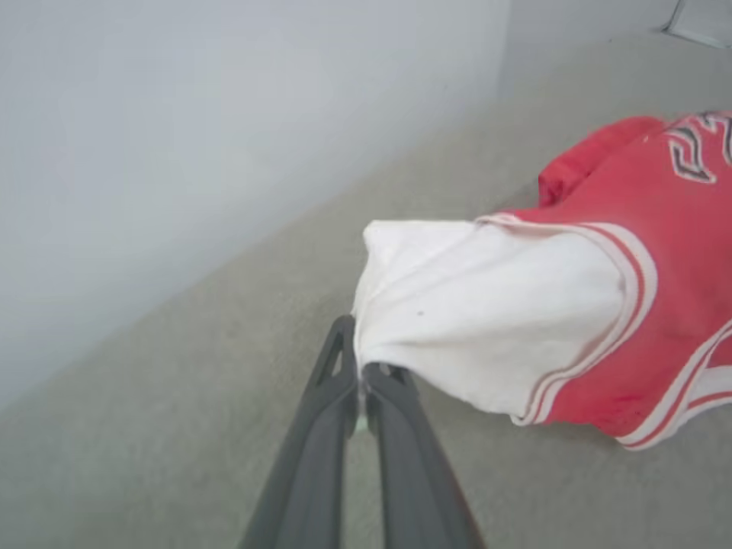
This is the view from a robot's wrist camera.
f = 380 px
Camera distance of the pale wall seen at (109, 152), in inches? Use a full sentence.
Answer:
In this image, the depth of the pale wall seen at (109, 152) is roughly 12.6 in.
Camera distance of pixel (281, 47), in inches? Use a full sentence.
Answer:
In this image, the depth of pixel (281, 47) is roughly 13.7 in.
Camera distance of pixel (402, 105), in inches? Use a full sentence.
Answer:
In this image, the depth of pixel (402, 105) is roughly 18.7 in.
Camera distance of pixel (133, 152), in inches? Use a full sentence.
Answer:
In this image, the depth of pixel (133, 152) is roughly 13.1 in.
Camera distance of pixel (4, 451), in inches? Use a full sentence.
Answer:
In this image, the depth of pixel (4, 451) is roughly 10.0 in.
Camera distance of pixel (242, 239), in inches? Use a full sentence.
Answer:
In this image, the depth of pixel (242, 239) is roughly 18.1 in.
